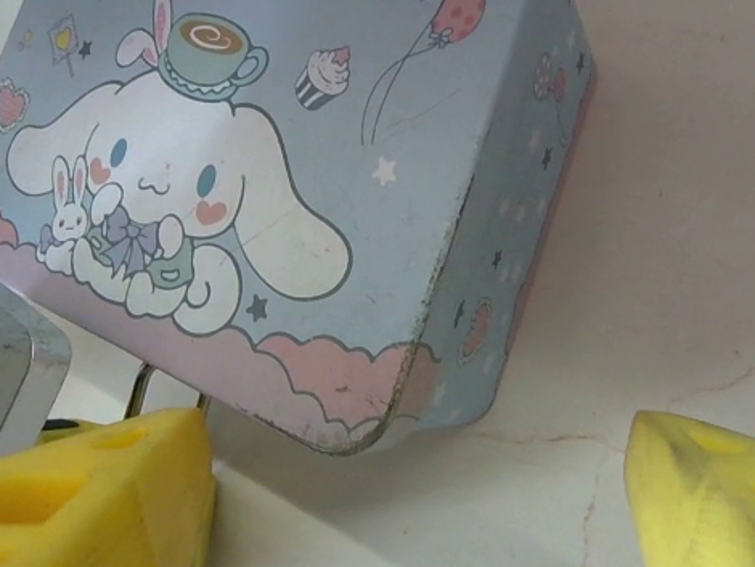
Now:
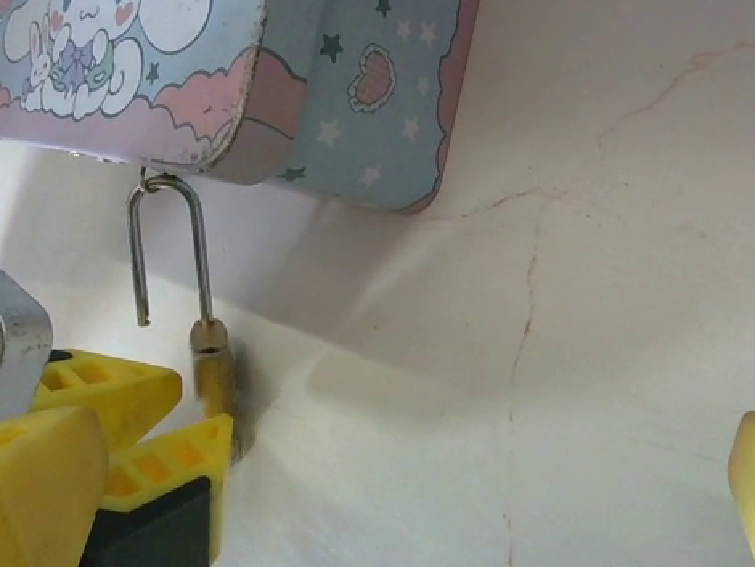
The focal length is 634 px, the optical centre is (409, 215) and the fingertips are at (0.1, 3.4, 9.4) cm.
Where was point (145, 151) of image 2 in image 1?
[245, 401]
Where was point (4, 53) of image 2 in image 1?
[7, 175]
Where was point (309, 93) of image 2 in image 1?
[438, 369]
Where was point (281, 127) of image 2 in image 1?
[414, 412]
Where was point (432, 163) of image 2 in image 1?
[494, 386]
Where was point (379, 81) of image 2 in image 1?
[480, 329]
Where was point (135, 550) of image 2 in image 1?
out of view
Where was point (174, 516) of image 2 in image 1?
out of view
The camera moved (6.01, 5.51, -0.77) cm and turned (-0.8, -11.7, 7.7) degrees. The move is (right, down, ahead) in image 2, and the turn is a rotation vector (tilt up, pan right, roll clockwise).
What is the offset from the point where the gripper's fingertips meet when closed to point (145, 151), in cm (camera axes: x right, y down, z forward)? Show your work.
In image 1: (245, 401)
Lens distortion: small
Corrected for the turn = (245, 401) rotated by (0.8, 11.7, -7.7) degrees = (403, 398)
Disparity in x = 403 - 145 = 258 px
Pixels from centre = 403 - 409 = -6 px
Depth = (focal length * move right - pixels from centre * move ahead) / disparity = (634 * 6.01 - (-6) * (-0.77)) / 258 = (3810.34 - 4.62) / 258 = 3805.72 / 258 = 14.8 cm
Right of the camera = (x - centre x) * depth / focal length = (145 - 409) * 14.8 / 634 = -6.2 cm
Down from the camera = (y - centre y) * depth / focal length = (151 - 215) * 14.8 / 634 = -1.5 cm
From the fingertips = (right, down, depth) - fingertips = (-6.2, -1.5, 14.8) - (0.1, 3.4, 9.4) = (-6.3, -4.9, 5.4) cm
Between the fingers? no
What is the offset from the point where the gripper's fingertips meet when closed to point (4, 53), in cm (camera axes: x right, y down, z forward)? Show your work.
In image 1: (7, 175)
Lens distortion: small
Corrected for the turn = (7, 175) rotated by (0.8, 11.7, -7.7) degrees = (167, 211)
Disparity in x = 167 - 4 = 163 px
Pixels from centre = 167 - 409 = -242 px
Depth = (focal length * move right - pixels from centre * move ahead) / disparity = (634 * 6.01 - (-242) * (-0.77)) / 163 = (3810.34 - 186.34) / 163 = 3624 / 163 = 22.2 cm
Right of the camera ~ -14.4 cm
Down from the camera ~ -5.7 cm
From the fingertips = (right, down, depth) - fingertips = (-14.4, -5.7, 22.2) - (0.1, 3.4, 9.4) = (-14.5, -9.1, 12.8) cm
Between the fingers? no
